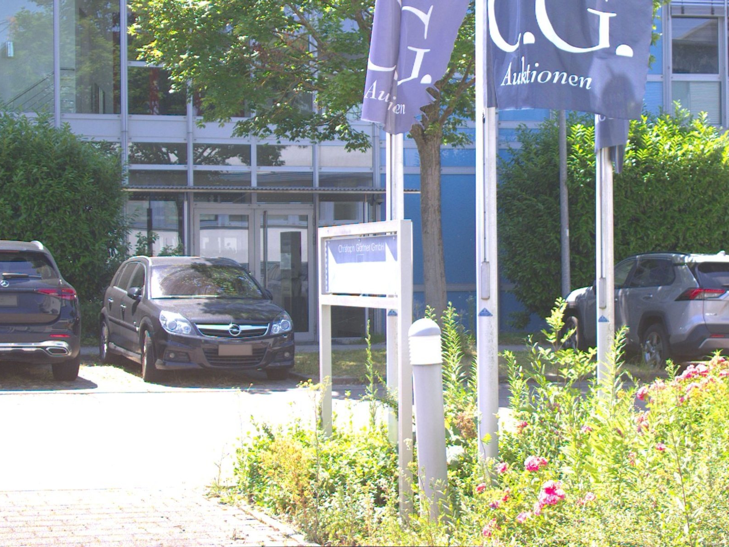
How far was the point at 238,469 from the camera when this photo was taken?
38.6 ft

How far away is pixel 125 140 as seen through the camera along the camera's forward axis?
2811 cm

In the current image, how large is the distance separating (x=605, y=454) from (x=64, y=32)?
24.1m

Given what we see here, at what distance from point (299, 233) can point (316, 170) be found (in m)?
4.78

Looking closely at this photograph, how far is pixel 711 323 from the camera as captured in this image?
19996mm

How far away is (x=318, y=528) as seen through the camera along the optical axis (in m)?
8.60

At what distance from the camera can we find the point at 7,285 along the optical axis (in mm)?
17400

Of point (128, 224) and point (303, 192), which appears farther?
point (303, 192)

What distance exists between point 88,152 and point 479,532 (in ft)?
59.3

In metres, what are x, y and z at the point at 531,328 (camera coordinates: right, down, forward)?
(2.94, 0.97, 27.48)

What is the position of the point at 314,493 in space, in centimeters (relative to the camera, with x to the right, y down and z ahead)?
(-28, 122, 868)

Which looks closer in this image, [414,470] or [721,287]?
[414,470]

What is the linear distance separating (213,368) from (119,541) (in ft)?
31.4

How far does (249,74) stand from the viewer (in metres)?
20.7

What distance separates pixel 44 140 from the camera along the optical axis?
23859 millimetres

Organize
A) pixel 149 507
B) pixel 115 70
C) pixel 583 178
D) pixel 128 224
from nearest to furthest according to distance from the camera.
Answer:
pixel 149 507, pixel 128 224, pixel 583 178, pixel 115 70

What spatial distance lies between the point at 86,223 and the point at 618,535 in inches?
757

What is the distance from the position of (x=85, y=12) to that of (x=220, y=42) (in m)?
9.73

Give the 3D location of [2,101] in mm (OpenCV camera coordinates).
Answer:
(-6325, -2984, 27202)

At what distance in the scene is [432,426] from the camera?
26.0ft

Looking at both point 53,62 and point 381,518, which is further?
point 53,62

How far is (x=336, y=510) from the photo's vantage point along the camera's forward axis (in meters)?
8.41

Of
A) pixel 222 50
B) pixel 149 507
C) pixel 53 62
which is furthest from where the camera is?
pixel 53 62
